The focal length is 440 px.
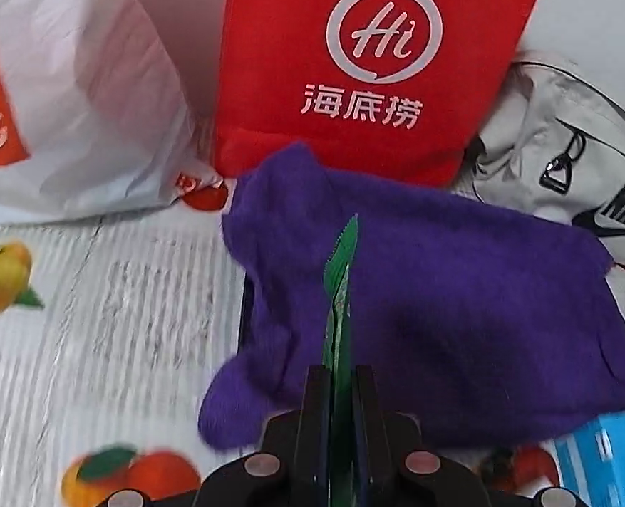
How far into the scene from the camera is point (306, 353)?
0.914 feet

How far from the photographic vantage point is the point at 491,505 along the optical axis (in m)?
0.062

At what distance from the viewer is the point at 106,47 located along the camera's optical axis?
0.211m

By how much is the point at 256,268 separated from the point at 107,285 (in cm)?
11.2

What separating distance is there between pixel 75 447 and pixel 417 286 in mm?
270

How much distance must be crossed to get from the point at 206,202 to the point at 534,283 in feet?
1.001

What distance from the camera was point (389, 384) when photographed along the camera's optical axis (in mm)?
275

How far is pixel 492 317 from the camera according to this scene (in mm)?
336

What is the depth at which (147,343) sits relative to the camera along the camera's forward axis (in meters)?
0.265

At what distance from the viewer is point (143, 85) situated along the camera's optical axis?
262 mm

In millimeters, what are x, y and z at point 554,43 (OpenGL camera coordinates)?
(279, 250, -412)

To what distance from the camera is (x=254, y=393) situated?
0.219 metres

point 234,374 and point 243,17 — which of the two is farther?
point 243,17

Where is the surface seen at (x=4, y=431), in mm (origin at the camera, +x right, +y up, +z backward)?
(-189, -105, -201)

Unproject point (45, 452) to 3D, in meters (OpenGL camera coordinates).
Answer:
(-0.158, -0.114, -0.203)

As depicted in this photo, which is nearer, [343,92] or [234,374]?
[234,374]

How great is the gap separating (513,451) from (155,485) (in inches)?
9.34

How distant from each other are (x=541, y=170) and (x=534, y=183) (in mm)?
14

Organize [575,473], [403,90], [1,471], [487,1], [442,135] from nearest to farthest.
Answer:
1. [1,471]
2. [575,473]
3. [487,1]
4. [403,90]
5. [442,135]

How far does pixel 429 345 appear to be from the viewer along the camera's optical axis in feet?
0.996

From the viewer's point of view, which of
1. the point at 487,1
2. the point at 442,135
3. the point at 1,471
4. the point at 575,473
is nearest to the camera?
the point at 1,471

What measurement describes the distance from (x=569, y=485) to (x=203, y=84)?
0.471 m
